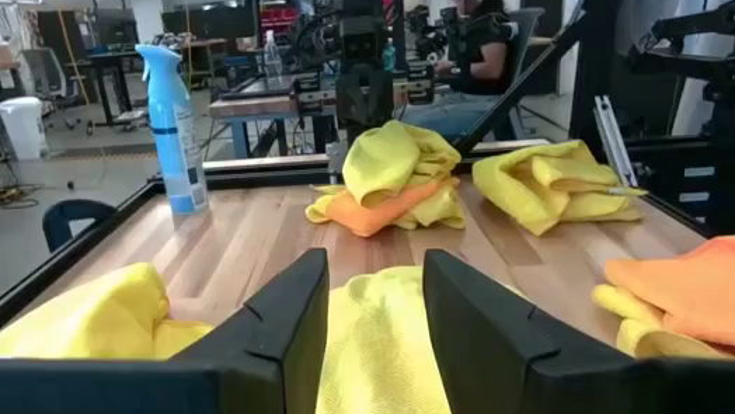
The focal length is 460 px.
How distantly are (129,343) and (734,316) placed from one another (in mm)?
416

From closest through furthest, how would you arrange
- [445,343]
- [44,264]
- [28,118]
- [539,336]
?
[539,336] < [445,343] < [44,264] < [28,118]

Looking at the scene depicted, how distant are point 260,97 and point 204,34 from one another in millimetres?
3153

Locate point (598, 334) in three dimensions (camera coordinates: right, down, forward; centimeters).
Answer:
(18.4, 10.2, 37.6)

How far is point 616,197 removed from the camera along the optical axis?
57.2cm

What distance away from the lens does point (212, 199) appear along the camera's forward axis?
72.4 cm

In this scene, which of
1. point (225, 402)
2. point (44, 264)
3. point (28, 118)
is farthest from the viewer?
point (28, 118)

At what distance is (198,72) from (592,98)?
4605 mm

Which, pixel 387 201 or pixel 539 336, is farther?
pixel 387 201

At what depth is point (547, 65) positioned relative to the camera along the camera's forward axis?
709mm

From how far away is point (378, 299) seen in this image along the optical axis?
1.131 feet

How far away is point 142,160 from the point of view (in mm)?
4126

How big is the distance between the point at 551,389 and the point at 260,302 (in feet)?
0.146

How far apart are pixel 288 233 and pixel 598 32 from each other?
21.50 inches

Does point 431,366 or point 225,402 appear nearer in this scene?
point 225,402

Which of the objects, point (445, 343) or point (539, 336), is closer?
point (539, 336)

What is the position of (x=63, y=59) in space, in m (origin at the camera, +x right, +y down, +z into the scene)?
(-3.184, -1.543, 4.492)

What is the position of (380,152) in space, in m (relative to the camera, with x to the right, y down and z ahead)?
(0.014, -0.063, 0.523)

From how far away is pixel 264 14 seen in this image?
3083 mm

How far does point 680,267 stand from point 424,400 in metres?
0.255

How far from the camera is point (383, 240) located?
55.4 centimetres

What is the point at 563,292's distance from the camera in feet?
1.425

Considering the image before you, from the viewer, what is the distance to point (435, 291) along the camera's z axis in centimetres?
9.5
